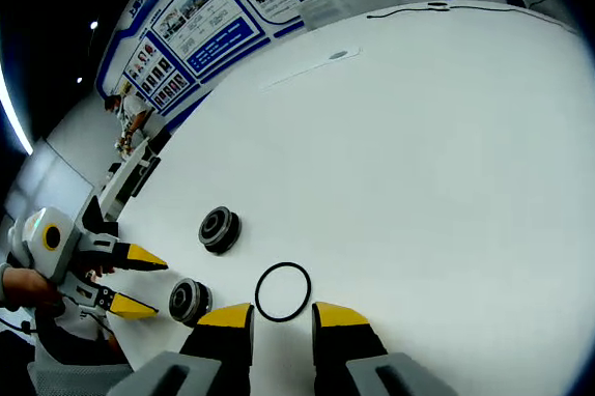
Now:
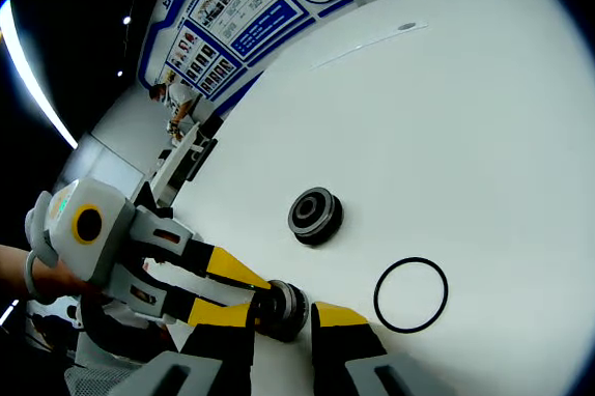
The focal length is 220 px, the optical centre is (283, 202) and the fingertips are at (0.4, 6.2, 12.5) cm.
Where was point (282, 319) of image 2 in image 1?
[187, 312]
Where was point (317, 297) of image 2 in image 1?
[220, 293]
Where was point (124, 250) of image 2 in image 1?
[74, 259]
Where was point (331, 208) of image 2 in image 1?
[228, 223]
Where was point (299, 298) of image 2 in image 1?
[203, 294]
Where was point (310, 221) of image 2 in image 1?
[212, 233]
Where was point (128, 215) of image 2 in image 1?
[76, 235]
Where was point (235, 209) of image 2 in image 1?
[167, 224]
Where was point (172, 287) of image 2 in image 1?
[102, 287]
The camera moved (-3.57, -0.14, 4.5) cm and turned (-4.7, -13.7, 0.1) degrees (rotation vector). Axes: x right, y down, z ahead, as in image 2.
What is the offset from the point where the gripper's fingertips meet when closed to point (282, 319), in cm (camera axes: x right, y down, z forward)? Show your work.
In image 1: (187, 312)
Lens distortion: too large to triangulate
Depth by eye ~ 12.3 cm
Right of the camera ~ 0.0 cm
Down from the camera ~ 7.3 cm
From the fingertips = (right, down, depth) - fingertips = (0.0, 7.3, 12.3) - (0.4, 6.2, 12.5) = (-0.4, 1.1, -0.2) cm
Would the fingertips close on that exact spot? maybe
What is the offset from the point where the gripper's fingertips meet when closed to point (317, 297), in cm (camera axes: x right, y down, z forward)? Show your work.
In image 1: (220, 293)
Lens distortion: too large to triangulate
Depth by eye ~ 13.8 cm
Right of the camera ~ 2.4 cm
Down from the camera ~ 6.4 cm
From the fingertips = (right, down, depth) - fingertips = (2.4, 6.4, 13.8) - (0.4, 6.2, 12.5) = (2.0, 0.2, 1.3) cm
Would the fingertips close on that exact spot? maybe
